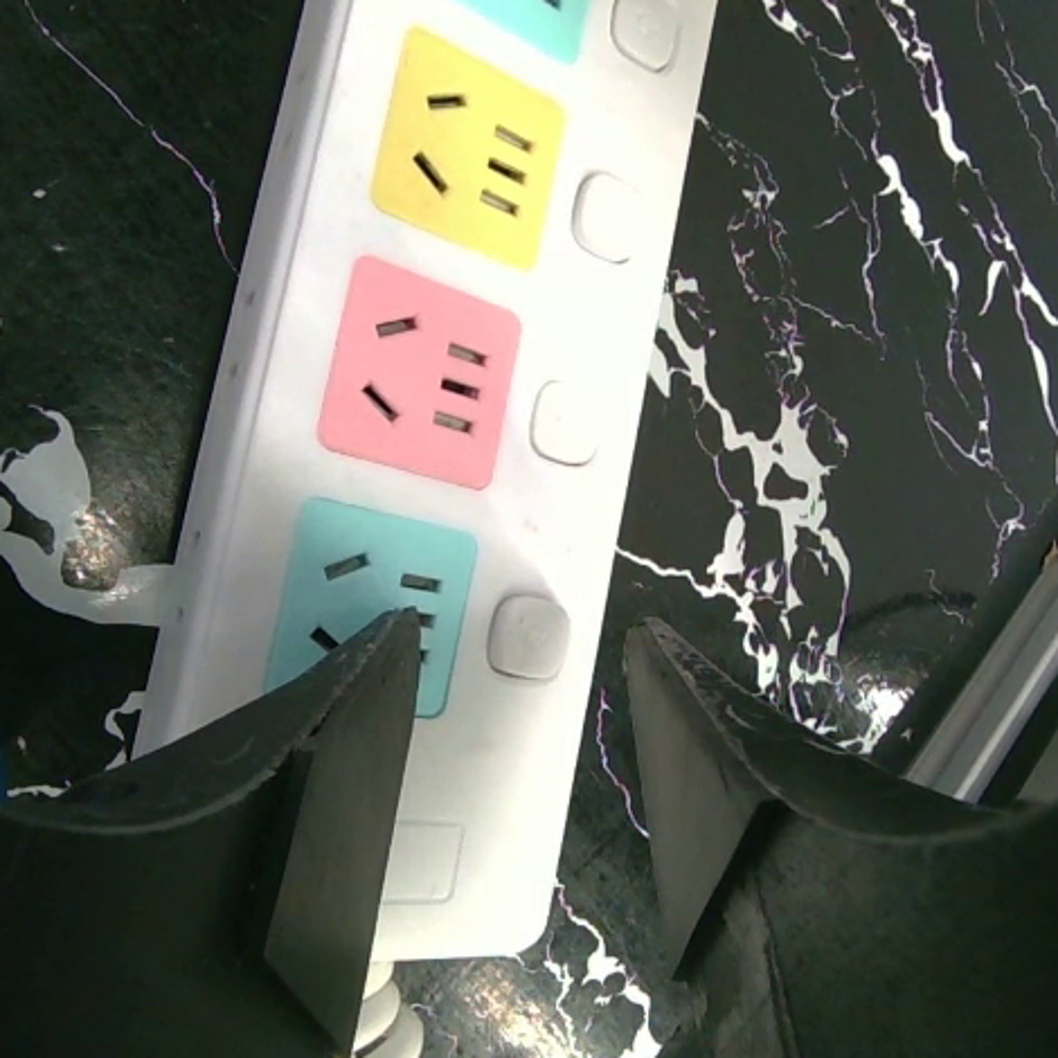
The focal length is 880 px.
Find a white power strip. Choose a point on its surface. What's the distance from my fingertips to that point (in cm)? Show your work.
Where the fingertips would meet: at (511, 642), depth ≈ 14.9 cm
White power strip: at (462, 194), depth ≈ 15.6 cm
Ahead = object depth - fingertip depth = 15.6 - 14.9 = 0.7 cm
Right of the fingertips ≈ -0.9 cm
Down from the fingertips ≈ -7.9 cm
Total distance = √(ahead² + right² + down²) = √(0.7² + (-0.9)² + (-7.9)²) = 8.0 cm
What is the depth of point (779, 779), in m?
0.082
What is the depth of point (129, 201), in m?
0.156
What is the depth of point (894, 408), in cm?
26.9
